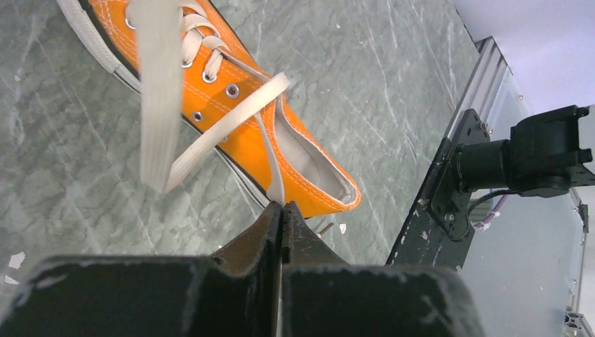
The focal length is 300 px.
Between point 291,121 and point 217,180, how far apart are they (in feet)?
0.248

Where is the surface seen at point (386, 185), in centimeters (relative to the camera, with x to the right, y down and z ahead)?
(10.3, 1.8, 34.7)

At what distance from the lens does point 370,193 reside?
0.331 metres

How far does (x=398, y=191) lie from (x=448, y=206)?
88 millimetres

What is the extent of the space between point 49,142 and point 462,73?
1.728ft

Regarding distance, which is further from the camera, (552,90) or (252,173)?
(552,90)

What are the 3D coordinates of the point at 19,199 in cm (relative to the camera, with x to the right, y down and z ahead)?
(-15.9, 1.6, 17.2)

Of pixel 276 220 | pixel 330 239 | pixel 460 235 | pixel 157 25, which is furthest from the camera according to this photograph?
pixel 460 235

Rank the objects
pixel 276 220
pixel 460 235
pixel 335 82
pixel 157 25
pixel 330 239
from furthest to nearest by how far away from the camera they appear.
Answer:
pixel 460 235, pixel 335 82, pixel 330 239, pixel 157 25, pixel 276 220

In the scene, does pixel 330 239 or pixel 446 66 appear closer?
pixel 330 239

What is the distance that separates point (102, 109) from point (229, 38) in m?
0.099

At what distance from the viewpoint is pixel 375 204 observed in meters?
0.334

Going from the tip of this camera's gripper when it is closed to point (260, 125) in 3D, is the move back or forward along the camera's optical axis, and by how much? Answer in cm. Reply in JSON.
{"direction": "forward", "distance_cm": 4.5}

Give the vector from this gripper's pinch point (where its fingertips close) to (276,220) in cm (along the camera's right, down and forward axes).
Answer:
(-0.1, 0.2, -3.5)

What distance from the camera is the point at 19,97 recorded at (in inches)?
6.96

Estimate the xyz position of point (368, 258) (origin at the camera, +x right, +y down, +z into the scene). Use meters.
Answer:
(0.075, 0.092, 0.318)

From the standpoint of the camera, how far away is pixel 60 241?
18.0cm

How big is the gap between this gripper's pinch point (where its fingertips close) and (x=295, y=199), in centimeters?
7.0

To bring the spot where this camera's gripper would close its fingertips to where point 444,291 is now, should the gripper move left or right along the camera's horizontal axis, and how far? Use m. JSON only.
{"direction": "right", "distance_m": 0.022}

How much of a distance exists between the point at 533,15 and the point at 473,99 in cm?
17.9

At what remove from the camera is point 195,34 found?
7.41 inches

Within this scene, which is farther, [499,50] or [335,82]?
[499,50]

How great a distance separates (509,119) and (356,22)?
384 millimetres

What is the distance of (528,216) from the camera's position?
555mm

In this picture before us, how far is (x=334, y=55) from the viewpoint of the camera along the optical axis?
1.063 feet

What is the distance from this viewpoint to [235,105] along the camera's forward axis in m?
0.197

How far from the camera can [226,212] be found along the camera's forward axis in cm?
23.9
